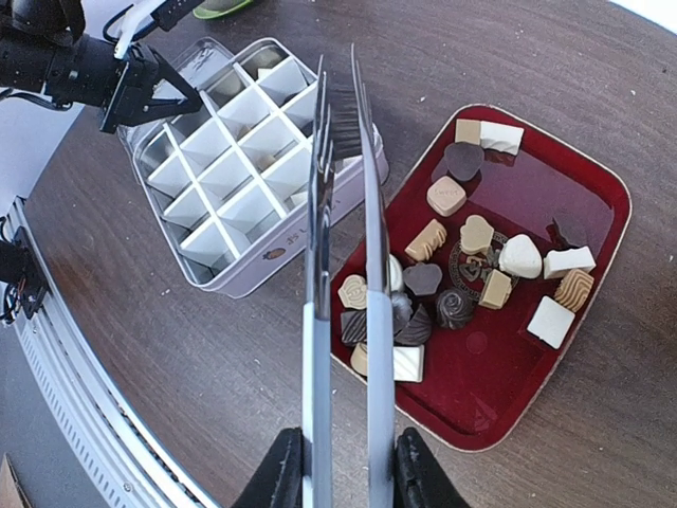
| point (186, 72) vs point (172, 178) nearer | Point (172, 178) |
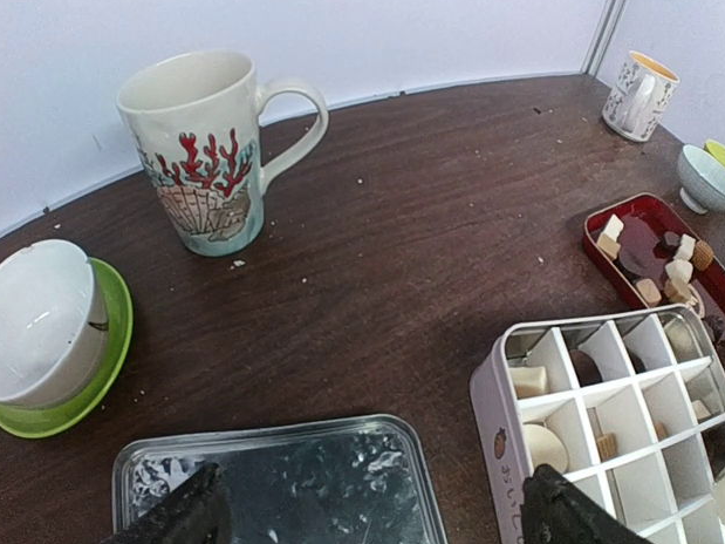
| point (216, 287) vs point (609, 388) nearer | Point (609, 388) |
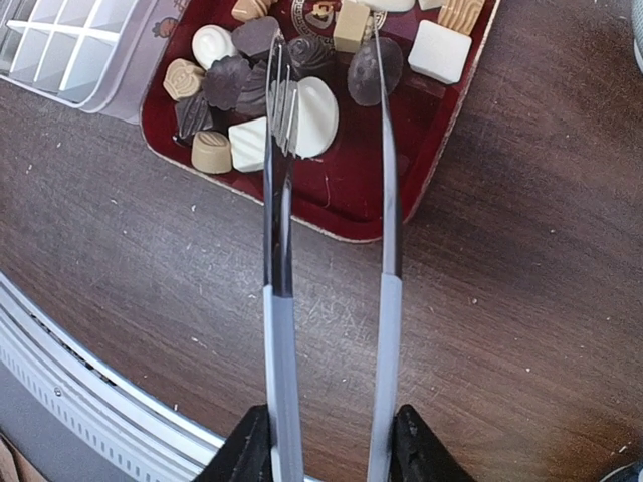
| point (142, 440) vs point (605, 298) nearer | Point (605, 298) |
